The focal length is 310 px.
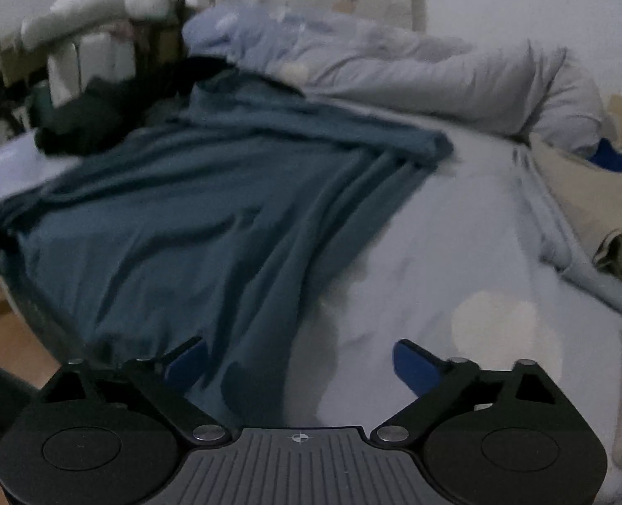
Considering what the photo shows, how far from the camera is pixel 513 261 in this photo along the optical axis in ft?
0.830

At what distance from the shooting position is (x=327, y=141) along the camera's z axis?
1.402 ft

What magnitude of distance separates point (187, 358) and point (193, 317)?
3.36 inches

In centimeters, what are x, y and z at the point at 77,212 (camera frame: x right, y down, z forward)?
(-23.9, -4.6, 25.8)

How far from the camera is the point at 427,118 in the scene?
70.7 cm

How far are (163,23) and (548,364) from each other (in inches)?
61.22

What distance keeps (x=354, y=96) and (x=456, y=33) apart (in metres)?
0.737

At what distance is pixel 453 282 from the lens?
225mm

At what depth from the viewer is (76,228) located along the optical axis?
23.5 centimetres

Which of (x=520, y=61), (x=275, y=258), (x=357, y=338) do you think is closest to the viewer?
(x=357, y=338)

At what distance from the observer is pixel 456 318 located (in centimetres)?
19.4

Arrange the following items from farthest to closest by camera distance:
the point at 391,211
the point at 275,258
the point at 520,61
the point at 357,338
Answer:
the point at 520,61, the point at 391,211, the point at 275,258, the point at 357,338

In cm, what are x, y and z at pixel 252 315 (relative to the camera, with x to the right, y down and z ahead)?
(-3.6, 3.9, 19.3)

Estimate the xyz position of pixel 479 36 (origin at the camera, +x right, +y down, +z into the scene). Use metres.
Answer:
(0.686, -0.885, 0.913)

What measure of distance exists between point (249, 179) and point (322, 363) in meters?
0.217

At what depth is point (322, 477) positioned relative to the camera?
4.3 centimetres

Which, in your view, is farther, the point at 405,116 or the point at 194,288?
the point at 405,116

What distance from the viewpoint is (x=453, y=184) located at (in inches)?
15.21

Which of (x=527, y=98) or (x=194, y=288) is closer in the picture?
(x=194, y=288)

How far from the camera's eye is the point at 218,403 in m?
0.149

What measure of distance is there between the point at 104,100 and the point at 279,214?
0.451 meters

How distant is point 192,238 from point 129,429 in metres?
0.208

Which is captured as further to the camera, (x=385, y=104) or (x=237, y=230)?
(x=385, y=104)
